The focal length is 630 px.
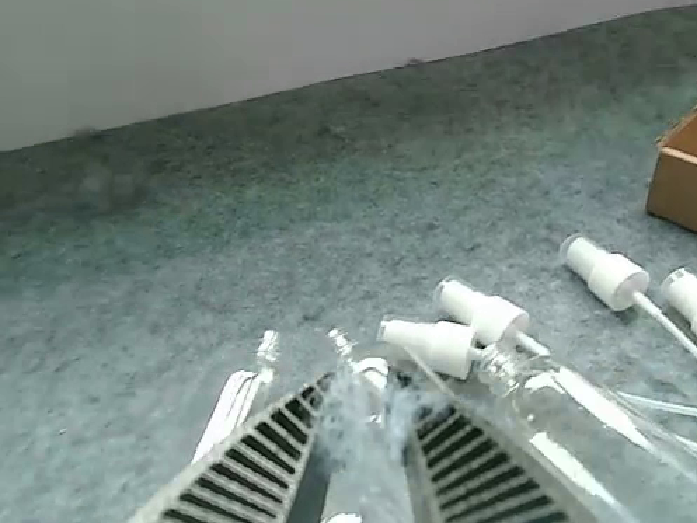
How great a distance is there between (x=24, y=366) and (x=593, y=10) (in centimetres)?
47.8

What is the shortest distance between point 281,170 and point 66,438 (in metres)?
0.201

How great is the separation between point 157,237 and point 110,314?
2.32 inches

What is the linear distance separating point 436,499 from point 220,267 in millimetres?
262

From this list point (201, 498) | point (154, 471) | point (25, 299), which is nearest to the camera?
point (201, 498)

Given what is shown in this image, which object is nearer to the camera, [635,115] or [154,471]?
[154,471]

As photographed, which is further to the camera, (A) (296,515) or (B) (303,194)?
(B) (303,194)

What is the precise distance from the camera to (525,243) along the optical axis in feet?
1.095

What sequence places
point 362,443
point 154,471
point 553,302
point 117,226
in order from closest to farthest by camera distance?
1. point 362,443
2. point 154,471
3. point 553,302
4. point 117,226

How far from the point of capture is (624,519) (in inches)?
8.75

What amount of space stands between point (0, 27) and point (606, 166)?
377mm

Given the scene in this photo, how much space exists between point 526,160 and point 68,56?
0.984 feet

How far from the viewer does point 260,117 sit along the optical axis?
0.453 m

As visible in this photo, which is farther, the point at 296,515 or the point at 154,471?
the point at 154,471

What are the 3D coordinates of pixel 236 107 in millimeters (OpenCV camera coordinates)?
(-81, -111, 466)

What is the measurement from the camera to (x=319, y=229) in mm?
357

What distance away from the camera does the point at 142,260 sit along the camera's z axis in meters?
0.351

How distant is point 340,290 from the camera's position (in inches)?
12.59

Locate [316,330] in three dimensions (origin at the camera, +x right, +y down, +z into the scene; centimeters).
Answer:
(-1.5, 3.3, 30.2)

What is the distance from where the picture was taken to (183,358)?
297 mm

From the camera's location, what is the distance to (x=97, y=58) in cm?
42.8

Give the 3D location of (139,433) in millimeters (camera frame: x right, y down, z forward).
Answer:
(-87, 72, 268)

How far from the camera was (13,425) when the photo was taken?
0.913ft
